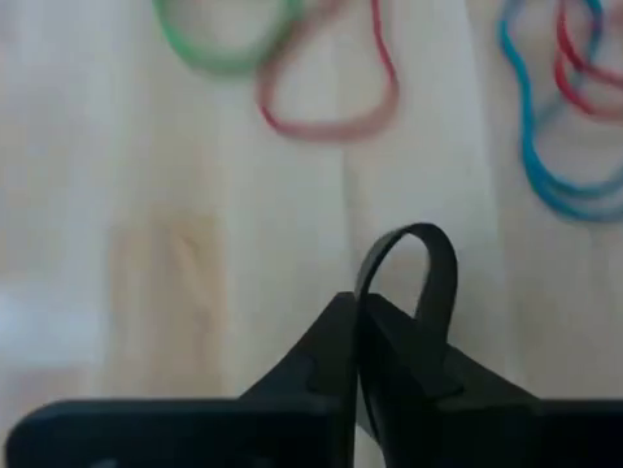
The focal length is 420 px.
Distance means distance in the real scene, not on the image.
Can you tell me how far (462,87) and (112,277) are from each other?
5.34 inches

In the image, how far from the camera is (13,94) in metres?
0.169

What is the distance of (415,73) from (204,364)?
0.119m

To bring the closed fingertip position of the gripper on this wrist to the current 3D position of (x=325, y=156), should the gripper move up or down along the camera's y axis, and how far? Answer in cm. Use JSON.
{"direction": "up", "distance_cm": 4.6}

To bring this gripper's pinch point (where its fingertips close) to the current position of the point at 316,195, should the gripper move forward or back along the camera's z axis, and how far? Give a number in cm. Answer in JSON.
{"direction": "forward", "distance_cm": 3.0}

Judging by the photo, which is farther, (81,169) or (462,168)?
(81,169)

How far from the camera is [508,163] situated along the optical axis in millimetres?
129

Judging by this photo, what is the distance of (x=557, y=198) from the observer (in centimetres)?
12.5

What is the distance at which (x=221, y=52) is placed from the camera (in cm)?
15.4

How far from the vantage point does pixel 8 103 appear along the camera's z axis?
0.169m

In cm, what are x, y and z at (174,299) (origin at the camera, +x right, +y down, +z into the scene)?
(-4.6, 2.2, 14.3)

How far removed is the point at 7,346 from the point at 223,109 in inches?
4.56

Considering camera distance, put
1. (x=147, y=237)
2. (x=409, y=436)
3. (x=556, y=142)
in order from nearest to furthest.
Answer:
(x=409, y=436)
(x=556, y=142)
(x=147, y=237)

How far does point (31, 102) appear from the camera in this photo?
6.57 inches

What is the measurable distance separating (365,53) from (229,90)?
50mm

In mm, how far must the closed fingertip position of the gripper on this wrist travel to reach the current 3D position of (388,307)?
14

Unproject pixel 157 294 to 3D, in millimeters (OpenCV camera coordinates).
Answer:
(-53, 21, 145)

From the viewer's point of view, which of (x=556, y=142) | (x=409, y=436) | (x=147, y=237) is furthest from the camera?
(x=147, y=237)

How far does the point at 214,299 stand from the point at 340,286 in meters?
0.042

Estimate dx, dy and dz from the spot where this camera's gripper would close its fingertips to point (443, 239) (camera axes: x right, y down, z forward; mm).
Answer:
(28, -18, 20)

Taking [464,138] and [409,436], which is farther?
[464,138]

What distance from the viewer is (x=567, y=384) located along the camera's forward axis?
0.384ft

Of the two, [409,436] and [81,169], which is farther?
[81,169]

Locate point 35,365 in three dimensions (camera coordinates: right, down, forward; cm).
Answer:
(-9.8, 4.7, 15.0)

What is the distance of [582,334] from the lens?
0.388ft

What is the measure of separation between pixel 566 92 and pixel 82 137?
0.169 metres

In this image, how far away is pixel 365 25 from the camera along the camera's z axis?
145 millimetres
